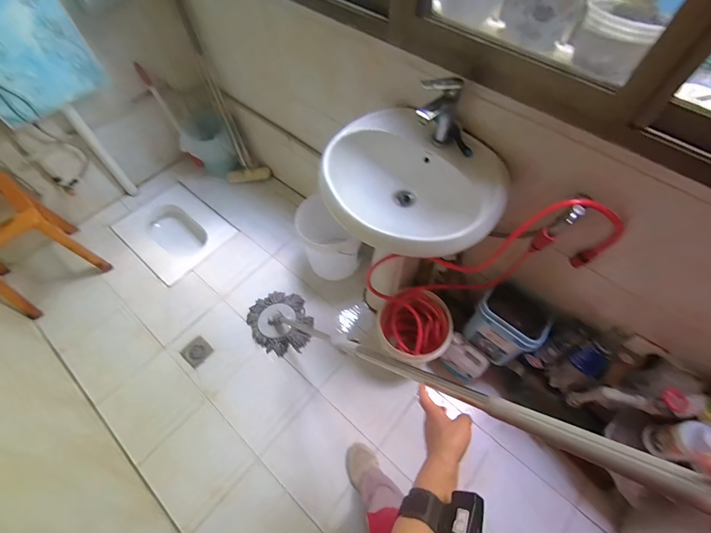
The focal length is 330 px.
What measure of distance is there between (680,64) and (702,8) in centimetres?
9.7

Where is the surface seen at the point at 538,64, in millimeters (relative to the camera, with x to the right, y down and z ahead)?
(370, -409, 671)

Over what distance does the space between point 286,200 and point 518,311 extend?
1.182 meters

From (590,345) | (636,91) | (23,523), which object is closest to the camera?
(636,91)

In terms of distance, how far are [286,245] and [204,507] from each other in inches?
39.55

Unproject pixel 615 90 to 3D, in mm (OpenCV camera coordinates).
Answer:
(474, -321, 607)

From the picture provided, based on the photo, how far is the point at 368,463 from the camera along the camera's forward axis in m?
1.086

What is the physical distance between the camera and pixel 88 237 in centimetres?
154.1

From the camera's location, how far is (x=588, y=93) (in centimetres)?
64.0

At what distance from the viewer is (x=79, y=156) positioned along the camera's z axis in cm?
143.0

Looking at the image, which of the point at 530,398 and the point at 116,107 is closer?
the point at 530,398

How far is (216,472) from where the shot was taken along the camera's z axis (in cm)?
112.6

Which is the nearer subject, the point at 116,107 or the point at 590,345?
the point at 590,345

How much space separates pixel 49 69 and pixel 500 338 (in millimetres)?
1773

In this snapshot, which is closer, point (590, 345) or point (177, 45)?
point (590, 345)

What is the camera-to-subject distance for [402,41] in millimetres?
833

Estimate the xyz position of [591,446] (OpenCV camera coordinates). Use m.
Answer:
(0.268, 0.204, 0.378)

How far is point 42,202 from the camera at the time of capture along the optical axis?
1.402 m

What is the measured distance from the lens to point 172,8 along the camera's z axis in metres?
1.251

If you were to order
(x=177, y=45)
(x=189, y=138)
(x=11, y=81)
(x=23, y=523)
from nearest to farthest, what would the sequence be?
(x=23, y=523) < (x=11, y=81) < (x=177, y=45) < (x=189, y=138)

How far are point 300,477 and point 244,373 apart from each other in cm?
42.2

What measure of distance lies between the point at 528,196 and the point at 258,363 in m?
1.101

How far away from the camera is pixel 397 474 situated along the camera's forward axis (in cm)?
107.3
